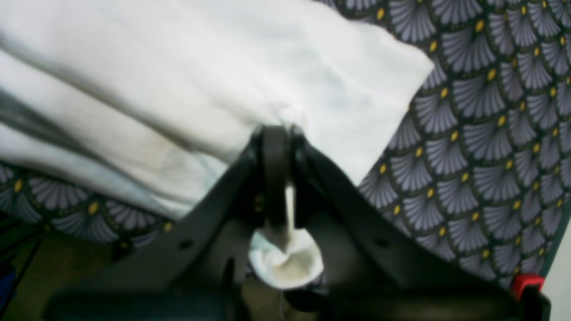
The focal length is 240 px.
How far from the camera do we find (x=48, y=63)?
10.1 cm

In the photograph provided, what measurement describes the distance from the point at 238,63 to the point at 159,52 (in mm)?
34

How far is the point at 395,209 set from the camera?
6.37 inches

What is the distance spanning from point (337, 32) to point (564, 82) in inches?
6.59

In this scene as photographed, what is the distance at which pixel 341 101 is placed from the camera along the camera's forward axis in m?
0.121

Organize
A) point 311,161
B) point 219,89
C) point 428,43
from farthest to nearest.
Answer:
point 428,43
point 219,89
point 311,161

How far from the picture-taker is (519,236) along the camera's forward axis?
175mm

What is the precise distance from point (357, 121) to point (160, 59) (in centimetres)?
9.7

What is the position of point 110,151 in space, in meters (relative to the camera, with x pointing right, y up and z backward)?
(-0.079, 0.004, -0.110)

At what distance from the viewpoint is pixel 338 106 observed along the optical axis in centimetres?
12.2

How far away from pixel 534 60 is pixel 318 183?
0.178 m

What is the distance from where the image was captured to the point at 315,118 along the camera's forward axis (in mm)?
123

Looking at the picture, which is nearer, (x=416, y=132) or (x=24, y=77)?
(x=24, y=77)

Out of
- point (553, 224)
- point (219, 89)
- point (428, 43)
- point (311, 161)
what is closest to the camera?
point (311, 161)

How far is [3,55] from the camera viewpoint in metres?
0.099

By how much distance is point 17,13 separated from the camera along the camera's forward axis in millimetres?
97

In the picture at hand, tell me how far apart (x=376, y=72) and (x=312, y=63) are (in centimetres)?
3.3

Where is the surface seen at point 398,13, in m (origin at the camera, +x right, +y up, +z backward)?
(0.065, 0.085, -0.141)

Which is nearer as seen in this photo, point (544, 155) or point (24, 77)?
point (24, 77)

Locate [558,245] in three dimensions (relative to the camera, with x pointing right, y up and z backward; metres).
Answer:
(0.210, -0.065, -0.184)

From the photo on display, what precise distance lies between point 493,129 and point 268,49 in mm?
152

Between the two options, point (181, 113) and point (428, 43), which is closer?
point (181, 113)

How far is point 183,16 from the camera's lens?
0.361 ft
